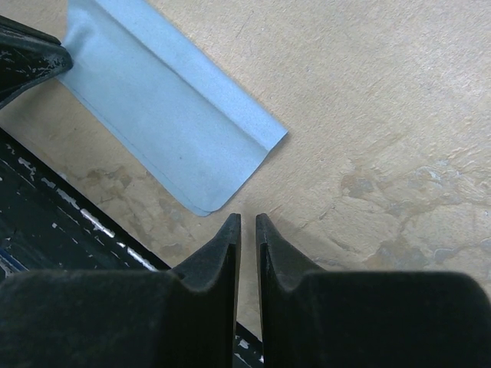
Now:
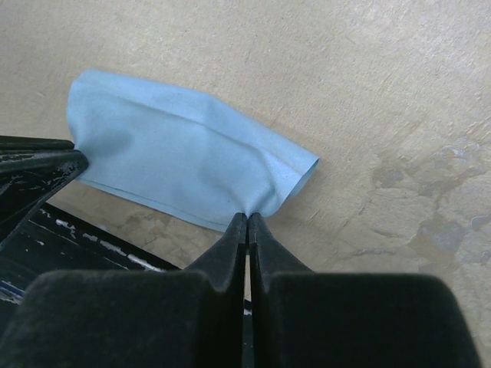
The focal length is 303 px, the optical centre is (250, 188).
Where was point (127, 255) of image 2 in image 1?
[80, 209]
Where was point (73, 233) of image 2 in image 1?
[32, 175]
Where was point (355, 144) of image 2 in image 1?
[330, 144]
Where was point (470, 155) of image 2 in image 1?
[448, 181]
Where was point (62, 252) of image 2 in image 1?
[18, 192]
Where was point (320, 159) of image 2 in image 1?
[291, 153]
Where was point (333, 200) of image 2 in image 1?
[296, 198]
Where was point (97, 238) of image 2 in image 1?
[55, 185]
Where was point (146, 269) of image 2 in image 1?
[95, 228]
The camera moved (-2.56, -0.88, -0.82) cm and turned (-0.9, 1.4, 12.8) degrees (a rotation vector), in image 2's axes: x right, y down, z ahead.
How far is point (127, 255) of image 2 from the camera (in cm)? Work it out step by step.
Same point in image 1: (80, 209)
Lens distortion: small
With the camera's turn undone = (80, 209) rotated by (0.9, -1.4, -12.8) degrees = (79, 243)
Shift in x = 79 − 127 = -48 px
Pixels from centre = 79 − 250 = -171 px
Depth = (focal length × move right − pixels from centre × move ahead) / shift = (303 × (-2.56) − (-171) × (-0.82)) / (-48) = (-775.68 − 140.22) / (-48) = -915.9 / (-48) = 19.1 cm
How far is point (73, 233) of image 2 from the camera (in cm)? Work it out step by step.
Same point in image 1: (32, 175)
Lens distortion: small
With the camera's turn undone = (32, 175) rotated by (0.9, -1.4, -12.8) degrees = (23, 220)
Shift in x = 23 − 73 = -50 px
Pixels from centre = 23 − 250 = -227 px
Depth = (focal length × move right − pixels from centre × move ahead) / shift = (303 × (-2.56) − (-227) × (-0.82)) / (-50) = (-775.68 − 186.14) / (-50) = -961.82 / (-50) = 19.2 cm
